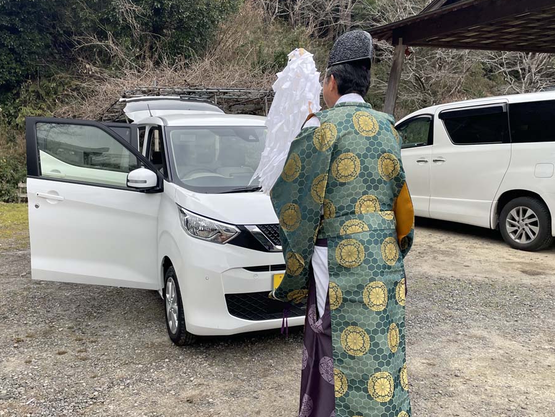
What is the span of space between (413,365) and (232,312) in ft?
3.94

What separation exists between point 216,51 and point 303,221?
48.5 feet

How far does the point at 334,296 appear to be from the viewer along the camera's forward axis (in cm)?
214

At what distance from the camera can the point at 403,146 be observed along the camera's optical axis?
754cm

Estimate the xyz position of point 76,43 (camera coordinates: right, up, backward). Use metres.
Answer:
(-6.43, 5.28, -15.90)

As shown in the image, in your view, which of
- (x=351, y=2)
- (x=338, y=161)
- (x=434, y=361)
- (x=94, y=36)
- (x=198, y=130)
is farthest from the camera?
(x=351, y=2)

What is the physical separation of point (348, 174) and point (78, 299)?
10.8 ft

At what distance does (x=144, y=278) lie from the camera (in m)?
3.73

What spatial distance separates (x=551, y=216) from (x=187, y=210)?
174 inches

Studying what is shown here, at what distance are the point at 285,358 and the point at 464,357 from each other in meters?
1.16

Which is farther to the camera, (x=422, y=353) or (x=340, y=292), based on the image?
(x=422, y=353)

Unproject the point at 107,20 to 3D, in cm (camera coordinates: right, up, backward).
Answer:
(-508, 561, -1485)

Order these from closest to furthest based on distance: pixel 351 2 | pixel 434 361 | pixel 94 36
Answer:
pixel 434 361 → pixel 94 36 → pixel 351 2

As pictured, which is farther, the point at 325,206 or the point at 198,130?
the point at 198,130

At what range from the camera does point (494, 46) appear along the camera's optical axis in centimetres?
1037

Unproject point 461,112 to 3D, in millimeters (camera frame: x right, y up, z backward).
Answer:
(2418, 1257, -6818)

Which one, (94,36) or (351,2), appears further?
(351,2)

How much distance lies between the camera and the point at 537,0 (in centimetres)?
732

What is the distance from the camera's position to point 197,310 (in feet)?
10.2

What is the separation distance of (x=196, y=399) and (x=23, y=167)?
37.4 feet

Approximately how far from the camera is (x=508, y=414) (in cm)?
265

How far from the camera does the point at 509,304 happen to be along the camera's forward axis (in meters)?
4.35

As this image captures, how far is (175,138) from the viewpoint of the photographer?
3.99 meters
